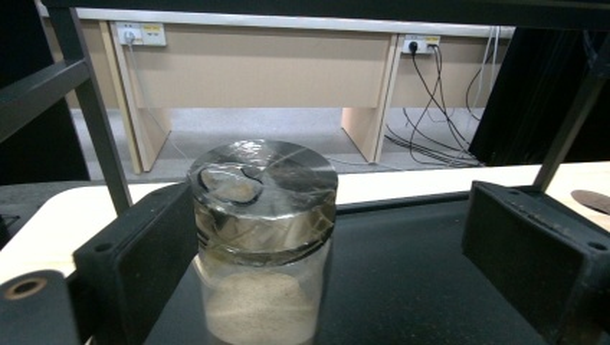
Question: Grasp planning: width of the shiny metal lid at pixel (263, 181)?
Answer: I'd estimate 4.4 cm.

